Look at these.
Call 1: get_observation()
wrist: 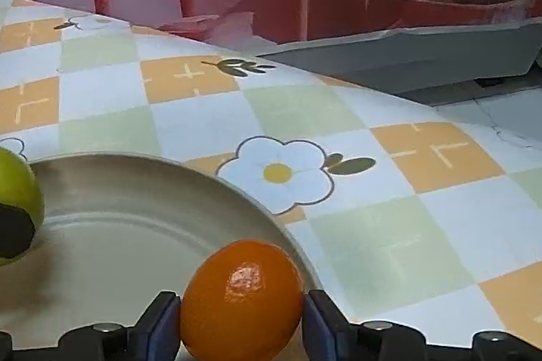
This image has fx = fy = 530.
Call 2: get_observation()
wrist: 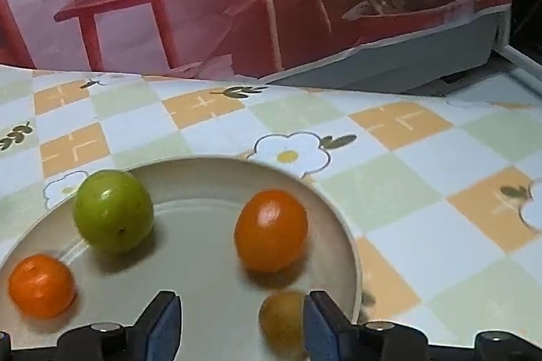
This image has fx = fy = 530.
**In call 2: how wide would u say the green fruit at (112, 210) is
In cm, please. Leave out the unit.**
4.6

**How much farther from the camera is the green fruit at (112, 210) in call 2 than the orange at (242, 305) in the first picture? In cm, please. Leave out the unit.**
14.6

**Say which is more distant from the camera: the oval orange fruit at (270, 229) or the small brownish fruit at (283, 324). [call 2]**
oval orange fruit

